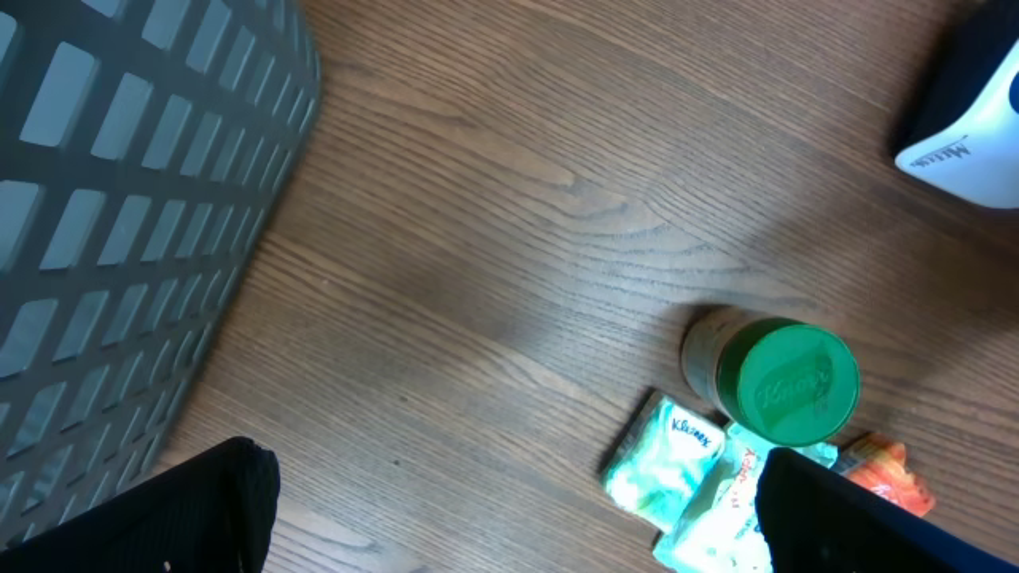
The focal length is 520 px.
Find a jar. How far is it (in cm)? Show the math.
Pixel: (769, 366)
Endpoints: (681, 351), (855, 402)
Size in pixels = sqrt((855 - 681)^2 + (402 - 351)^2) = 181 px
Actual size ≈ 9.9 cm
Distance = focal length * actual size / size in pixels = 520 * 9.9 / 181 = 28.4 cm
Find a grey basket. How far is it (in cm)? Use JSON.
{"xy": [161, 88], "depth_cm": 16.1}
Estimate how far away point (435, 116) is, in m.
0.335
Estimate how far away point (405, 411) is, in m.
0.348
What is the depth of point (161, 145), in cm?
17.4
